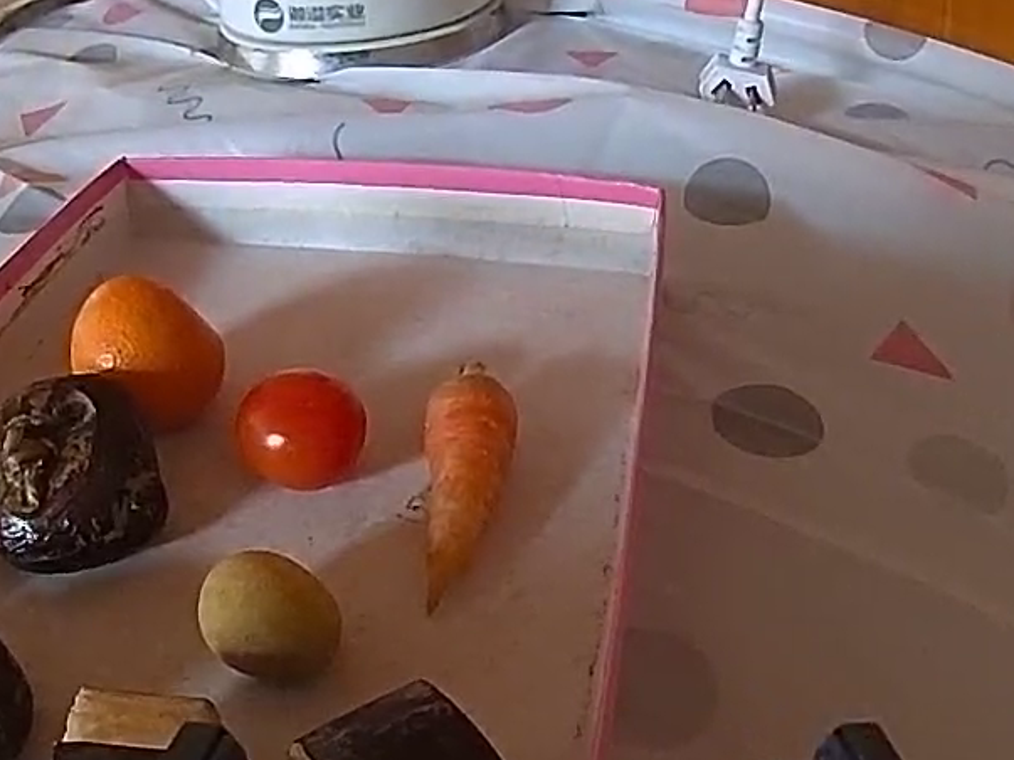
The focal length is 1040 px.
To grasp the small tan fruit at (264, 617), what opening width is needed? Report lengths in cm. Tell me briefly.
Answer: Looks like 2.9 centimeters.
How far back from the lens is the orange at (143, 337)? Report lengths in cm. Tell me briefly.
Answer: I'd estimate 23.2 centimeters.
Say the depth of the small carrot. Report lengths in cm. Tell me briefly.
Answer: Its depth is about 23.2 centimeters.
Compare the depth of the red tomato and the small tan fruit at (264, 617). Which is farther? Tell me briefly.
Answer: Farther: the red tomato
